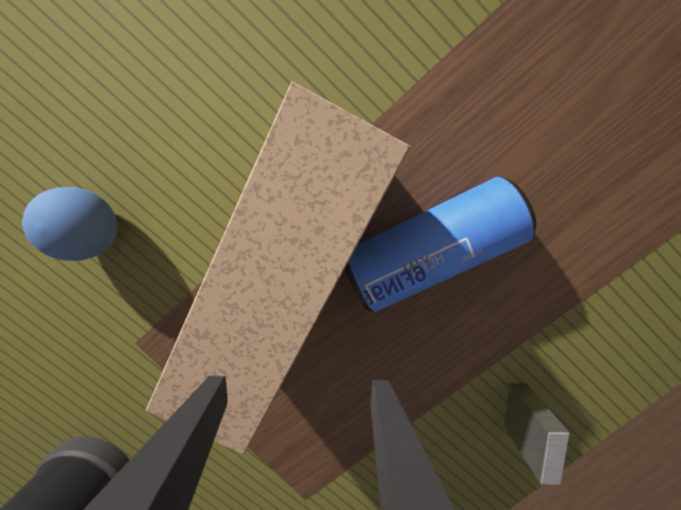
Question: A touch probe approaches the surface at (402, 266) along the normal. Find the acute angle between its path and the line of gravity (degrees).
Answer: 9°

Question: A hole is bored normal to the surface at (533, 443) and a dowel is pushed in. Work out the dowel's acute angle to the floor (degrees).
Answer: 0°

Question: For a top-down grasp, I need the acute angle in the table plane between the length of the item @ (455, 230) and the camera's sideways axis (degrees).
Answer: 27°

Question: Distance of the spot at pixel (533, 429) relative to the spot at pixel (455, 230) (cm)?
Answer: 17.9 cm

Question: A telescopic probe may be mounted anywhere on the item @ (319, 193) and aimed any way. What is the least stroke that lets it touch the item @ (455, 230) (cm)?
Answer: 0.4 cm

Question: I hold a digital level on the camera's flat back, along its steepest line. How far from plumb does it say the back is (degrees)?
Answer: 77°

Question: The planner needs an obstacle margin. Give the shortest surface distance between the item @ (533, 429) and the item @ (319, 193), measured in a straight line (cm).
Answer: 19.9 cm

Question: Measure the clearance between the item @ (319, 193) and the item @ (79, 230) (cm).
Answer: 10.3 cm

